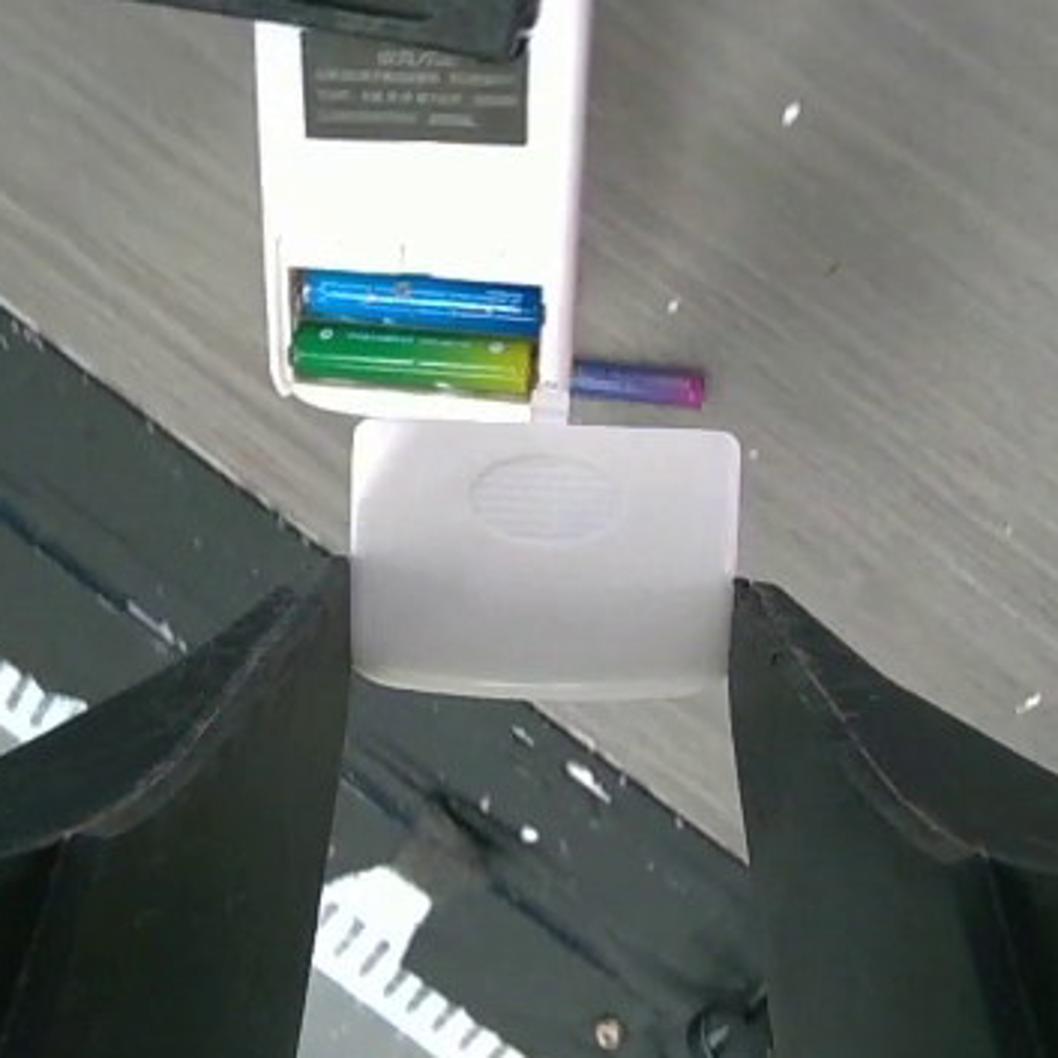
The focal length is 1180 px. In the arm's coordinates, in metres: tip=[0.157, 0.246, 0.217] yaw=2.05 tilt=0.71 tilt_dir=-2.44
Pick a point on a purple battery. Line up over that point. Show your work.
Purple battery: pixel (666, 388)
Going straight down, the gripper lands at: (540, 590)
Offset right in the image ≈ -0.004 m
Offset up in the image ≈ 0.001 m
Image right, in the arm's axes = (cos(yaw), sin(yaw)) = (cos(2.05), sin(2.05)) = (-0.461, 0.887)
Image up, in the arm's axes = (-sin(yaw), cos(yaw)) = (-0.887, -0.461)
Move = offset right × image right + offset up × image up = -0.004 × (-0.461, 0.887) + 0.001 × (-0.887, -0.461) = (0.001, -0.004) m
Goal = tip + move = (0.157, 0.246) + (0.001, -0.004) = (0.158, 0.242) m
Length of the move = √(0.001² + (-0.004)²) = 0.004 m
Lined up already (within 0.02 m)? 0.004 < 0.02, so yes
